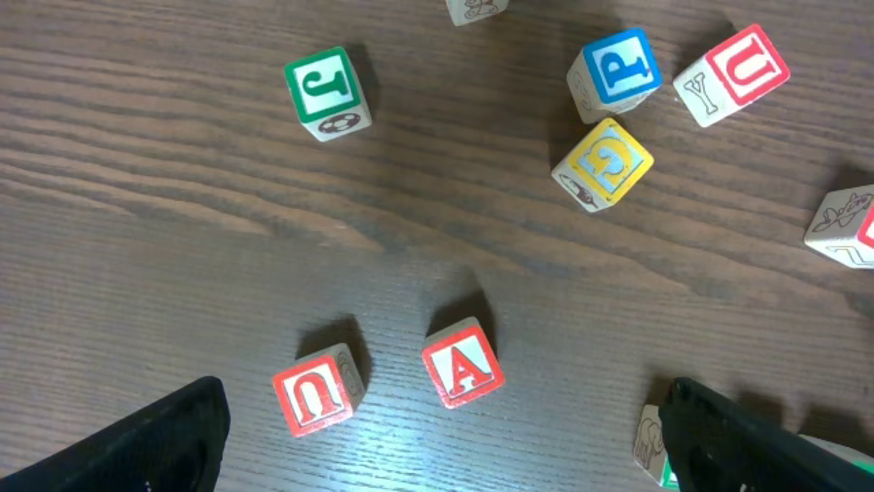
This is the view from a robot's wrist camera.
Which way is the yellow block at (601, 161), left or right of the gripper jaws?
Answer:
right
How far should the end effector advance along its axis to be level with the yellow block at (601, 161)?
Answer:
13 centimetres
